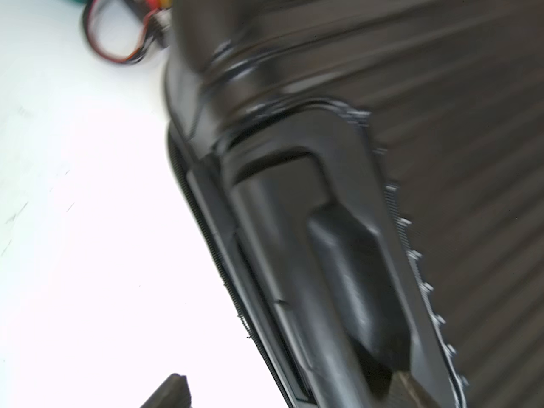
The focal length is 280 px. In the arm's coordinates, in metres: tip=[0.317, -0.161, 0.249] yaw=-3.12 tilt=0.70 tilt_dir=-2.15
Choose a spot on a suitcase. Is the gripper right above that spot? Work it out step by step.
Suitcase: at (502, 193)
Spot straight below the gripper: (196, 295)
Error right in the picture: about 0.148 m
Error up in the picture: about 0.075 m
Picture right, in the arm's axes = (cos(yaw), sin(yaw)) = (cos(-3.12), sin(-3.12)) = (-1.000, -0.022)
Picture up, in the arm's axes = (-sin(yaw), cos(yaw)) = (0.022, -1.000)
Move = error right * picture right + error up * picture up = 0.148 * (-1.000, -0.022) + 0.075 * (0.022, -1.000) = (-0.146, -0.078) m
Target = tip + move = (0.317, -0.161) + (-0.146, -0.078) = (0.171, -0.239) m
Distance to move = sqrt((-0.146)^2 + (-0.078)^2) = 0.166 m
Lined up (within 0.02 m)? 0.166 >= 0.02, so no
